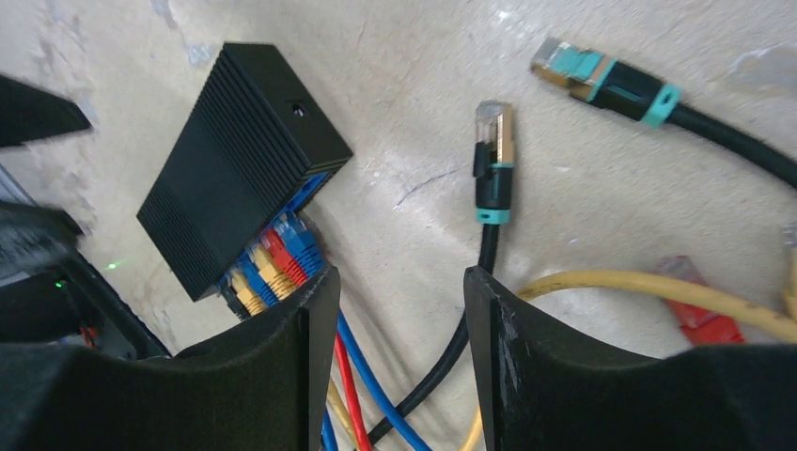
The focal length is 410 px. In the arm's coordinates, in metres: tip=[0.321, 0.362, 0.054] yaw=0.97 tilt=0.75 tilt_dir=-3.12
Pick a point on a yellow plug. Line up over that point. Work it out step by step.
Yellow plug: at (277, 281)
Where the gripper would land: (446, 271)
Gap right in the image ≈ -0.088 m
Gap up in the image ≈ -0.015 m
Image right, in the arm's axes = (cos(yaw), sin(yaw)) = (cos(0.97), sin(0.97)) = (0.565, 0.825)
Image up, in the arm's axes = (-sin(yaw), cos(yaw)) = (-0.825, 0.565)
Move = gap right × image right + gap up × image up = -0.088 × (0.565, 0.825) + (-0.015) × (-0.825, 0.565) = (-0.037, -0.081) m
New position = tip + move = (0.321, 0.362) + (-0.037, -0.081) = (0.284, 0.281) m
Length of the move = √((-0.037)² + (-0.081)²) = 0.089 m
Lined up to begin with (within 0.02 m)? 0.089 ≥ 0.02, so no
